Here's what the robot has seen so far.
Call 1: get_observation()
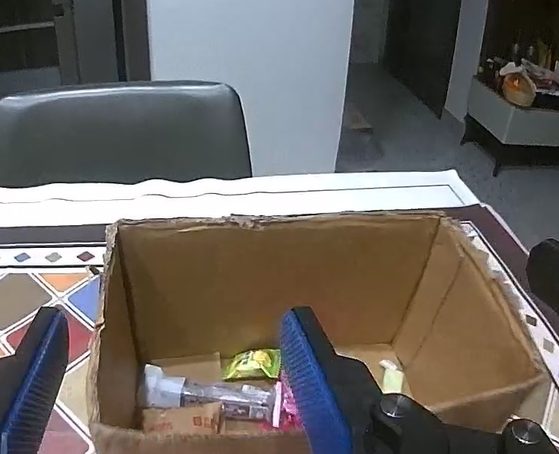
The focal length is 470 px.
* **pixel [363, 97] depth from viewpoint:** 290.1 cm
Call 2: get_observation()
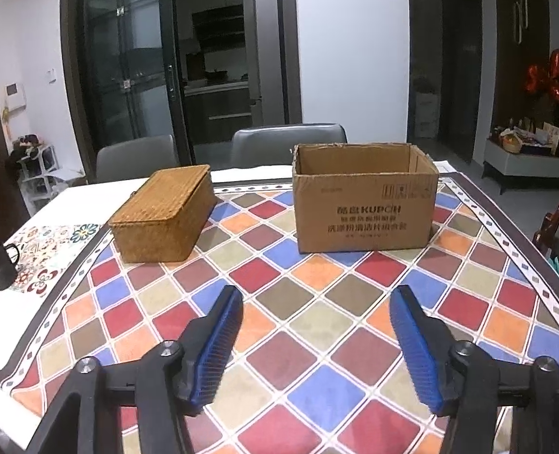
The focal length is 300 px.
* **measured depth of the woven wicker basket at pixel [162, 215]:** 50.2 cm
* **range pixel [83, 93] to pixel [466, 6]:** 358.4 cm
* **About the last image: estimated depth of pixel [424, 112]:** 317.9 cm
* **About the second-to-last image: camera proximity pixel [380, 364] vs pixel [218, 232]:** Pixel [218, 232]
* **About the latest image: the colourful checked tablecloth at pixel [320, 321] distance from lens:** 39.0 cm
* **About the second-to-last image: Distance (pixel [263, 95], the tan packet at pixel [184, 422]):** 118.7 cm
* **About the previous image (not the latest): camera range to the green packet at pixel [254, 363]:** 35.0 cm
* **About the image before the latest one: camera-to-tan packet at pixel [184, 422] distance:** 29.0 cm
